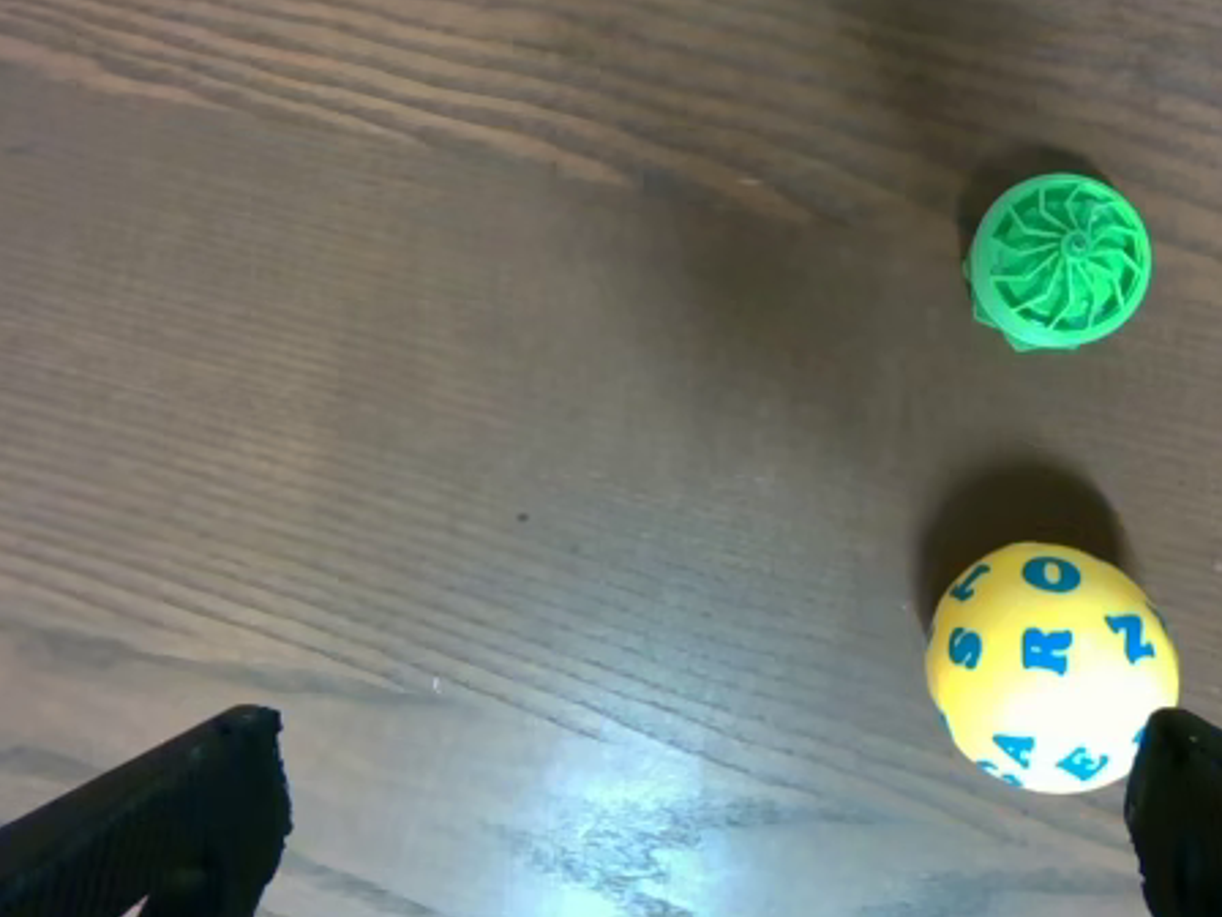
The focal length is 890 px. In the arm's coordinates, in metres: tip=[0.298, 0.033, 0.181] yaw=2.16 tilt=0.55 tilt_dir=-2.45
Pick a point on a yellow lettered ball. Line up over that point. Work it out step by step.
Yellow lettered ball: at (1054, 659)
Spot straight below the gripper: (727, 603)
Gap right in the picture: about 0.082 m
Gap up in the picture: about -0.007 m
Picture right, in the arm's axes = (cos(yaw), sin(yaw)) = (cos(2.16), sin(2.16)) = (-0.556, 0.831)
Picture up, in the arm's axes = (-sin(yaw), cos(yaw)) = (-0.831, -0.556)
Move = gap right * picture right + gap up * picture up = 0.082 * (-0.556, 0.831) + (-0.007) * (-0.831, -0.556) = (-0.040, 0.072) m
New position = tip + move = (0.298, 0.033) + (-0.040, 0.072) = (0.258, 0.105) m
Distance to move = sqrt((-0.040)^2 + 0.072^2) = 0.082 m
Lined up already (within 0.02 m)? 0.082 >= 0.02, so no
